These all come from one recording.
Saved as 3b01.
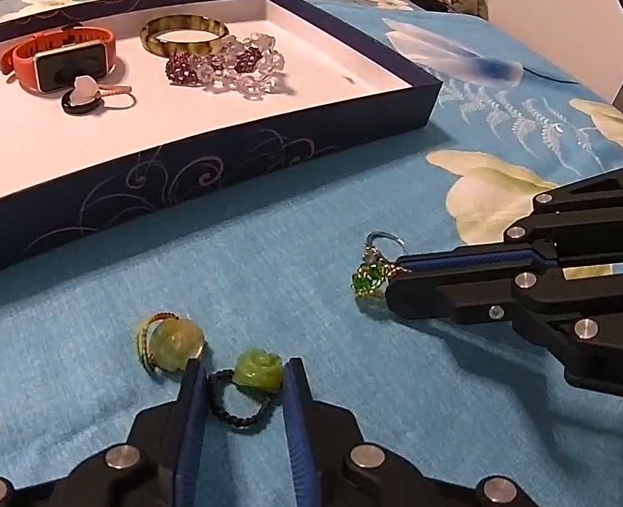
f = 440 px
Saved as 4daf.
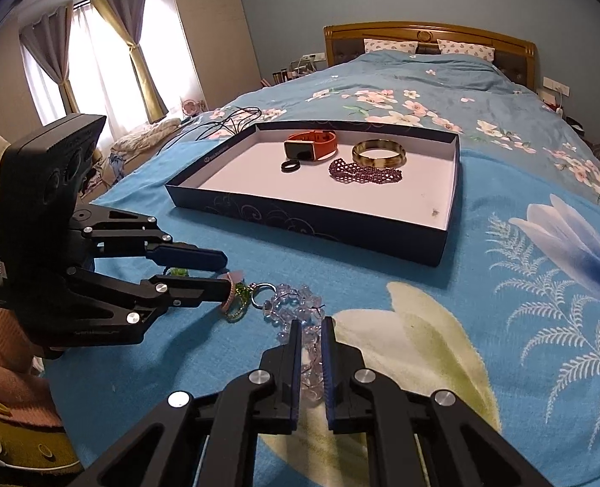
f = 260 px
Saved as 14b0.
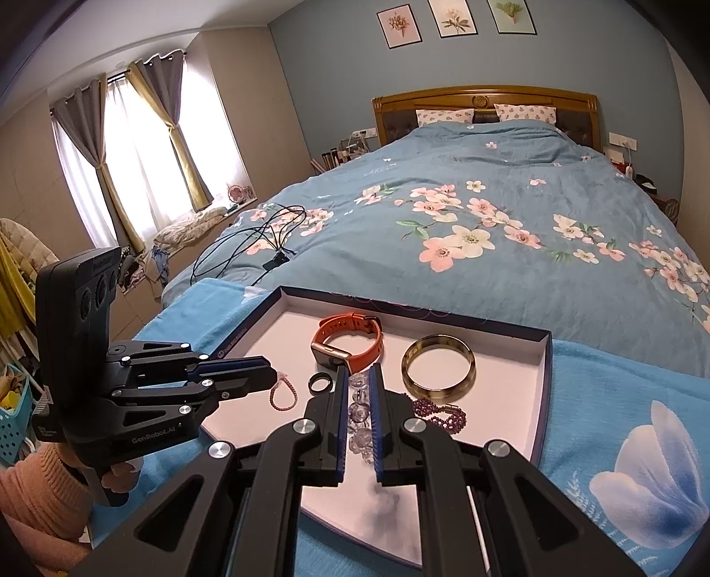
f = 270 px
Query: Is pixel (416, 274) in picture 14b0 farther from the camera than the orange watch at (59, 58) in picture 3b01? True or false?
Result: True.
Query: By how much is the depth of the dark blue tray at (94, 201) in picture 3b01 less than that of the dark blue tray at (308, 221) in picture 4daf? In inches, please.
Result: 2.1 in.
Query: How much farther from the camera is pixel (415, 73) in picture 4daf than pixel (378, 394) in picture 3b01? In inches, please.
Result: 38.2 in.
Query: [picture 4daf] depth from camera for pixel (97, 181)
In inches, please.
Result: About 60.9 in.
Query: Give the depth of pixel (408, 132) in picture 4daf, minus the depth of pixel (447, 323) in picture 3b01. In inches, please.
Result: 4.3 in.
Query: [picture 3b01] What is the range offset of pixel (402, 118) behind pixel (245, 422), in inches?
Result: About 4.5 in.
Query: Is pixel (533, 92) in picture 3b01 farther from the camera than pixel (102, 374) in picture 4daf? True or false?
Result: True.
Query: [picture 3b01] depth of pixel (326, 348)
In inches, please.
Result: About 5.7 in.
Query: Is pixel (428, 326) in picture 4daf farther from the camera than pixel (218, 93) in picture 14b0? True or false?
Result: False.
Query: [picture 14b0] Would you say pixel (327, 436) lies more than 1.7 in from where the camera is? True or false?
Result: True.
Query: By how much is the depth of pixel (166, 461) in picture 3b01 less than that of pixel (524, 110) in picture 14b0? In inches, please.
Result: 42.2 in.
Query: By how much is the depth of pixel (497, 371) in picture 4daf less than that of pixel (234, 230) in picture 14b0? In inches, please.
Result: 35.3 in.
